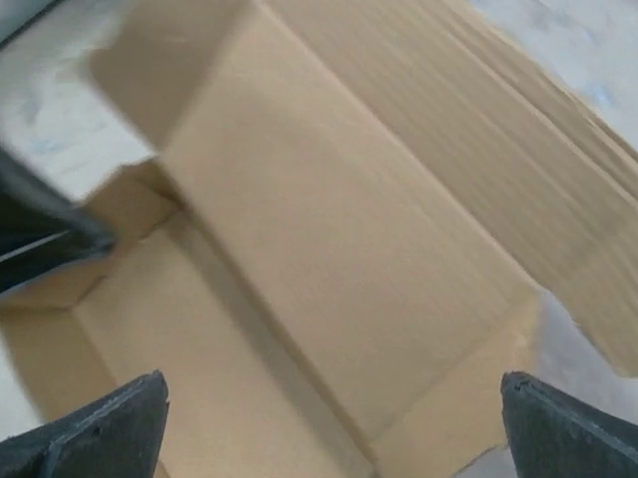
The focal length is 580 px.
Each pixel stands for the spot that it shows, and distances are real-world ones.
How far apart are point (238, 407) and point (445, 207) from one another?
176mm

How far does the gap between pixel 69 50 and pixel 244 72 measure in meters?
0.277

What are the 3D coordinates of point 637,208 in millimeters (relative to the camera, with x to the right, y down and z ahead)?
(93, -9, 163)

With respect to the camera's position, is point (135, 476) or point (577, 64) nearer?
point (135, 476)

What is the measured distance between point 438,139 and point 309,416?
17.5cm

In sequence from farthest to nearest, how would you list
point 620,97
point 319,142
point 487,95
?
1. point 620,97
2. point 319,142
3. point 487,95

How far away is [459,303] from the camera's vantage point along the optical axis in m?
0.207

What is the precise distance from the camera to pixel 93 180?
0.407 meters

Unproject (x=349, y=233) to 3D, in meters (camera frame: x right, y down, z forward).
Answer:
(0.012, -0.002, 0.232)

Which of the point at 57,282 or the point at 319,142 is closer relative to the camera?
the point at 319,142

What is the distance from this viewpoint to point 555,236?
0.182 metres

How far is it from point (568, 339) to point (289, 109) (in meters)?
0.199

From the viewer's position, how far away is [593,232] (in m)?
0.173

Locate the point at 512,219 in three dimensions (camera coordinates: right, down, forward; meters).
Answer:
(0.065, -0.007, 0.191)

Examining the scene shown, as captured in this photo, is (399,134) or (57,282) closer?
(399,134)

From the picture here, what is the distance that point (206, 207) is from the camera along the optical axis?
271 mm

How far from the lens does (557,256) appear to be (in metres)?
0.181

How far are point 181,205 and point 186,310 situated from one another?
0.198 feet

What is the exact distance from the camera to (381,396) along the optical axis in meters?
0.228

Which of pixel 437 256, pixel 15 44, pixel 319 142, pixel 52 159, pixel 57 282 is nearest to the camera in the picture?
pixel 437 256

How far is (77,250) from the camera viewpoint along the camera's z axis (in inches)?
11.21

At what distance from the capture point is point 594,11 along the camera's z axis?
41.0 cm

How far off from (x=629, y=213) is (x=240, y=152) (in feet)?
0.524
